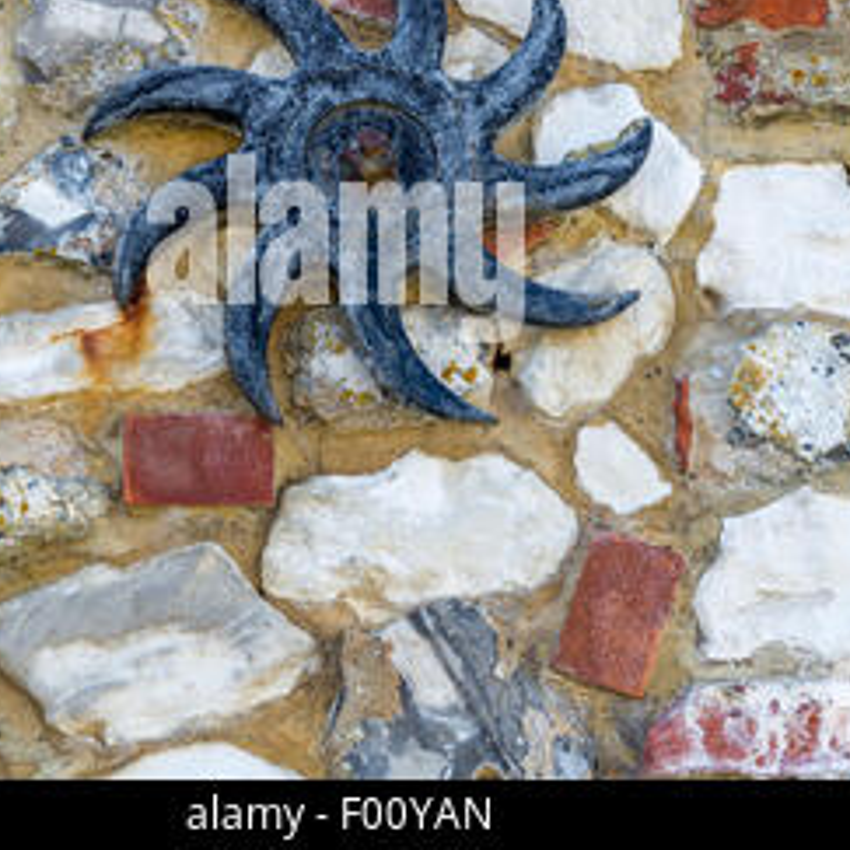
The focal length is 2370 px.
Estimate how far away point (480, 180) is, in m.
1.689
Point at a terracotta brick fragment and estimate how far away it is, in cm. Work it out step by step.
Pixel: (197, 459)
Opposite edges: (124, 456), (271, 463)
Span in the image = sqrt((271 - 124)^2 + (463 - 456)^2) = 147 px
True span: about 10.3 cm
Distance from the camera = focal length * true span / span in the image = 2370 * 10.3 / 147 = 166.1 cm
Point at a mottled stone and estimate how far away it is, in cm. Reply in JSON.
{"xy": [148, 648], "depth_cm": 161.8}
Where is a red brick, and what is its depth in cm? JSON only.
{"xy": [806, 732], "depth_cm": 166.7}
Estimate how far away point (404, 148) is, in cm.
170.1
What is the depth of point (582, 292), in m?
1.716
